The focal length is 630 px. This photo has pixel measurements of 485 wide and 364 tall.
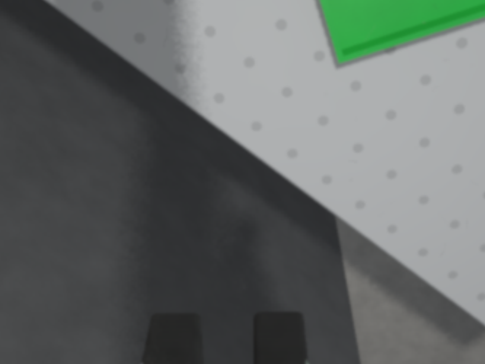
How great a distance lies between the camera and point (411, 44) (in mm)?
397

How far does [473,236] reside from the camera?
0.464m

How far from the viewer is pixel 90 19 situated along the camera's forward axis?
39.9cm

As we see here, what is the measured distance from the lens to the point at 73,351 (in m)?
0.657

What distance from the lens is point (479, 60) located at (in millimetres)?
400

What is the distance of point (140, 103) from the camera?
1171 millimetres

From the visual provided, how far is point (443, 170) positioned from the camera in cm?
43.9
